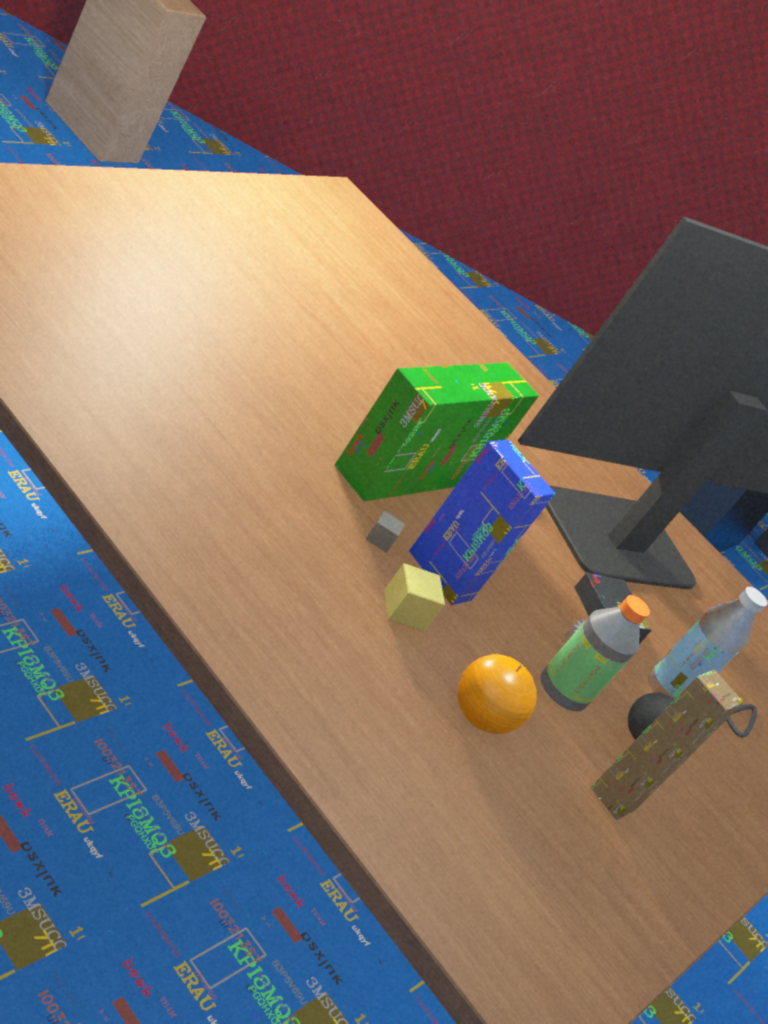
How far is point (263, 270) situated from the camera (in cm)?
194.8

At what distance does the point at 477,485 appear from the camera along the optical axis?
1.539 meters

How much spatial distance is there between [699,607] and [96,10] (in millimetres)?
2486

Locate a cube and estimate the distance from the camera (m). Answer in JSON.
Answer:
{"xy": [414, 597], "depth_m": 1.484}

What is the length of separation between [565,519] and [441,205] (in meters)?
2.594

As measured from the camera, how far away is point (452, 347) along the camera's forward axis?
2076 millimetres

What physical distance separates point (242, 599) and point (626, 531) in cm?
65.1

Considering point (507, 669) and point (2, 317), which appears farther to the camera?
point (2, 317)

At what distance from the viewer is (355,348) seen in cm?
191.8

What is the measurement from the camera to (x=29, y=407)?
1.456 m

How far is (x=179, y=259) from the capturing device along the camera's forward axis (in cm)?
184.9

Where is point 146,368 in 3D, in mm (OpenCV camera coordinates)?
(-283, -171, 1621)

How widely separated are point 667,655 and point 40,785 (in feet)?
3.267

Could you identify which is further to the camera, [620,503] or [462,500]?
[620,503]

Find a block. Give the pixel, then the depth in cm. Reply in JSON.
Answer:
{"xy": [385, 532], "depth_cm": 158.1}

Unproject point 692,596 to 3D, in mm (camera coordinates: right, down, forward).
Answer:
(429, 118, 1890)

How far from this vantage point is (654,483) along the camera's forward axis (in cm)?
181.4

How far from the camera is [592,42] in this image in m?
3.931
